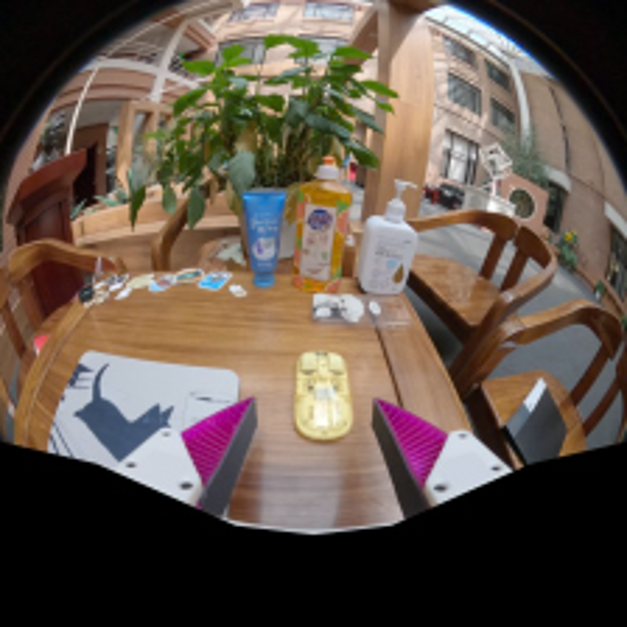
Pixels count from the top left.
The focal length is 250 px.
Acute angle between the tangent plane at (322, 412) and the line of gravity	85 degrees
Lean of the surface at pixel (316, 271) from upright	1 degree
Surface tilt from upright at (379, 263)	1 degree
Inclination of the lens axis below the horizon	36 degrees
